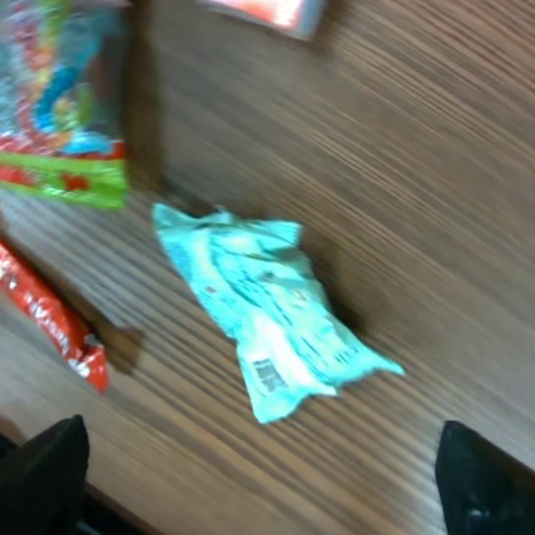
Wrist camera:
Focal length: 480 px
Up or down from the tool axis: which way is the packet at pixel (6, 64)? up
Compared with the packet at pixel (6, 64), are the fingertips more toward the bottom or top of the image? bottom
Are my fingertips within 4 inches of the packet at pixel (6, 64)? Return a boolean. false
